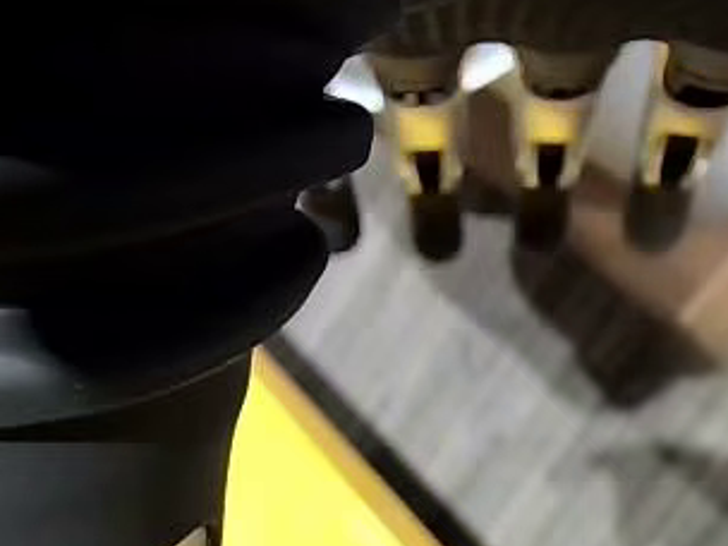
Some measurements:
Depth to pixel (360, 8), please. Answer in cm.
Around 6.4 cm.
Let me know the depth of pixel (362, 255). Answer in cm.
Its depth is about 80.3 cm.
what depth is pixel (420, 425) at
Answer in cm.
It's 71.6 cm away.
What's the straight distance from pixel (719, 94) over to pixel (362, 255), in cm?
They're about 67.7 cm apart.
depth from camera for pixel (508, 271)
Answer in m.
Around 0.698 m.
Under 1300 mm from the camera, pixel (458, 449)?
yes
